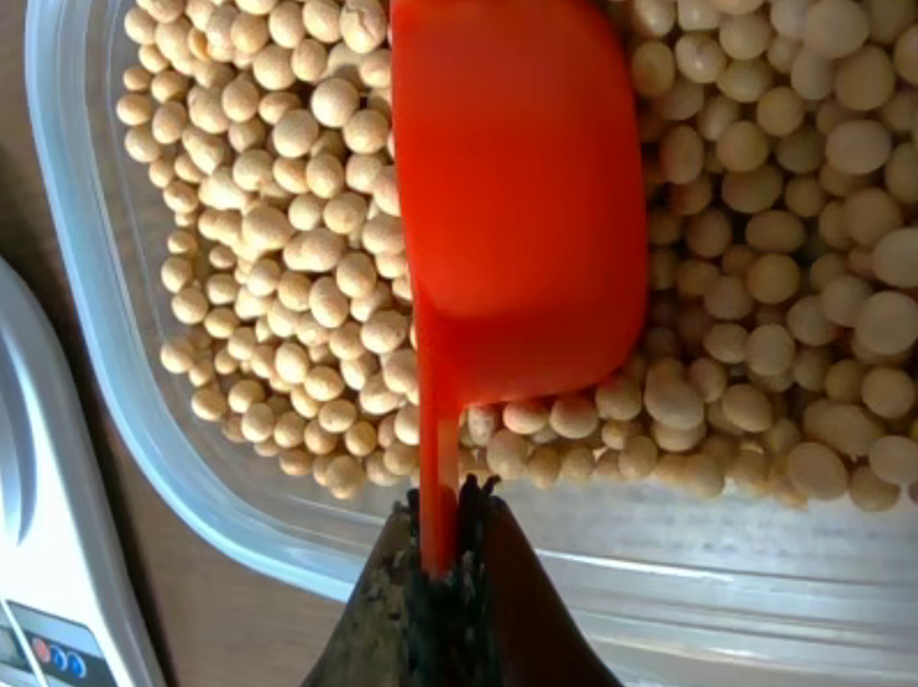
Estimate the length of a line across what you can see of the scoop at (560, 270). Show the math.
Real size ≈ 3.0 cm
Edges: (412, 281), (645, 265)
Size in the image = √((645 - 412)² + (281 - 265)²) = 234 px
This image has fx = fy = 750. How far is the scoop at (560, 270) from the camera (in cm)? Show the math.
Distance = focal length × real size / size in the image = 750 × 3.0 / 234 = 9.6 cm
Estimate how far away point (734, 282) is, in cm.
9.9
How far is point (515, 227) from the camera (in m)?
0.093
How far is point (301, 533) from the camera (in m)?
0.121
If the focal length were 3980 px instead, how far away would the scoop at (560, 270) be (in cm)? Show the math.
Distance = focal length × real size / size in the image = 3980 × 3.0 / 234 = 51.0 cm
